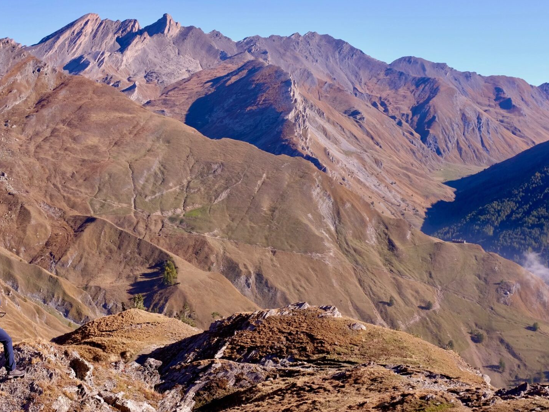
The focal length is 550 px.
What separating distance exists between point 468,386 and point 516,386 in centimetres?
289

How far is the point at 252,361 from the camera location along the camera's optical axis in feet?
130

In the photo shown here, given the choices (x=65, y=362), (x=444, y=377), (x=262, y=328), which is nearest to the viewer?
(x=65, y=362)

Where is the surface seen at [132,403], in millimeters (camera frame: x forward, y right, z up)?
(26271, -6885, -9560)

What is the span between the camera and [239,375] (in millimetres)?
34484

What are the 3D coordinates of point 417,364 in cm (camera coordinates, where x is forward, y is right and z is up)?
(3925, 995, -1115)

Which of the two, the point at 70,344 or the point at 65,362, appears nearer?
the point at 65,362

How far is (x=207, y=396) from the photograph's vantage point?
31.7 m

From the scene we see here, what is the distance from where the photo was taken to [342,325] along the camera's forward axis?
1779 inches

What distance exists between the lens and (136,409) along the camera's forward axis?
26053mm

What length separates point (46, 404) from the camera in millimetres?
22246

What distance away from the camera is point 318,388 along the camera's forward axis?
31459 mm

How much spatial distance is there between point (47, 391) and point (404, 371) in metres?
22.2

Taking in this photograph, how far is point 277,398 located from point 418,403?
7.52m

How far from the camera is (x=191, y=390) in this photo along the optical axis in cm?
3197

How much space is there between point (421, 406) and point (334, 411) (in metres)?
4.03

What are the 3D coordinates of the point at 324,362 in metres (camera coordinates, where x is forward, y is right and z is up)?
(39.13, 3.54, -11.05)

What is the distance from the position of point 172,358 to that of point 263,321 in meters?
8.49

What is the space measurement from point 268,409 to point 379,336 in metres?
18.8

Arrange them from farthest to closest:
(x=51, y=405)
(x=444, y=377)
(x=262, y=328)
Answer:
(x=262, y=328) > (x=444, y=377) > (x=51, y=405)

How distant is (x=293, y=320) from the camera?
4602 cm

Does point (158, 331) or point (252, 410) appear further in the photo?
point (158, 331)

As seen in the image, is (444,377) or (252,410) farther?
(444,377)
